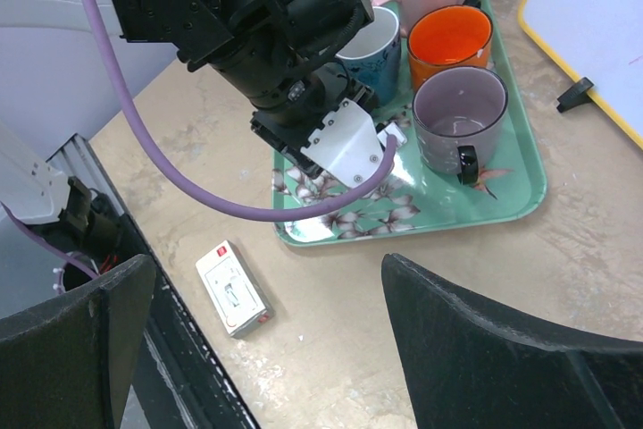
Q1. Planning a pinch grasp on the small box at 239,299: how wide is it? Reply in plain English.
A1. The small box at 239,299: about 6 cm.

Q2. Need the small box at 239,299's length. Reply in plain English.
A2. My estimate is 11 cm.

Q3. Let me check the distance from the orange mug at 452,33 to the green flowered tray at 421,203. Reply in plain English.
A3. They're about 21 cm apart.

Q4. Please tell me the depth of the small box at 239,299 as seen from the camera. Reply in plain English.
A4. About 46 cm from the camera.

Q5. please estimate depth for the green flowered tray
Reply in plain English.
A5. The camera is 45 cm from the green flowered tray.

